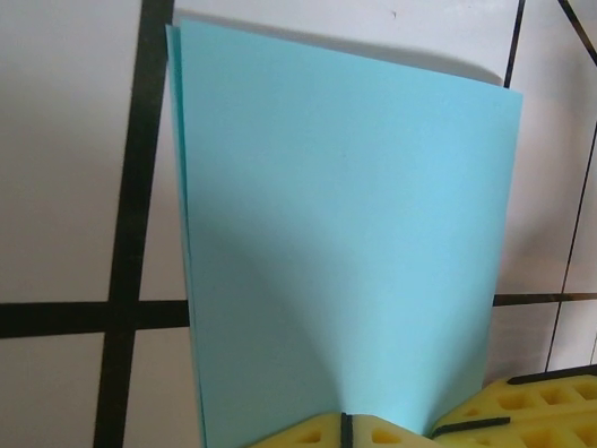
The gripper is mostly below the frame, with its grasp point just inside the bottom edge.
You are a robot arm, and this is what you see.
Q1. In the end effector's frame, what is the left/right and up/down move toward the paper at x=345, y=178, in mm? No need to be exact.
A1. left: 0, up: 53

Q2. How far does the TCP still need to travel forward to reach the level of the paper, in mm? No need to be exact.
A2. 6

